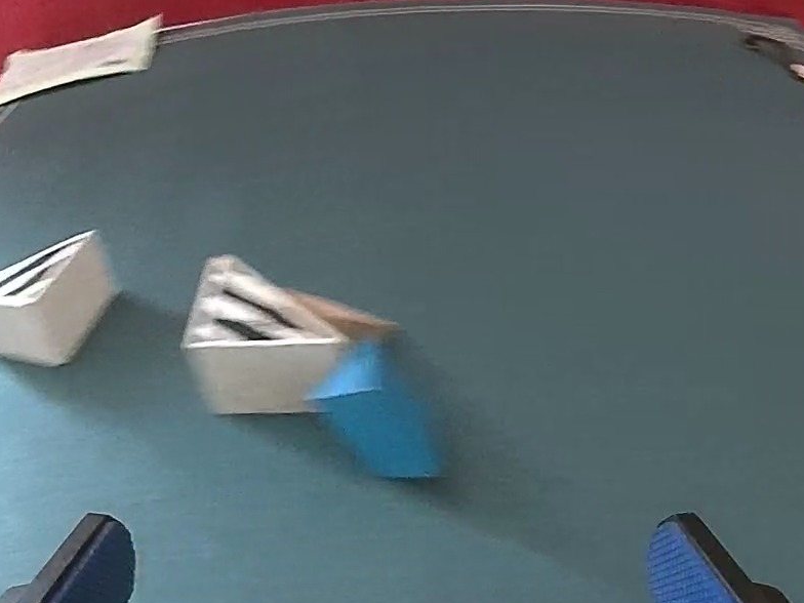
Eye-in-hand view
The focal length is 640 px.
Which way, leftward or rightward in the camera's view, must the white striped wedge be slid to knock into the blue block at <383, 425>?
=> rightward
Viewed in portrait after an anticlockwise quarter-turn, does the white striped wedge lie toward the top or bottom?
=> bottom
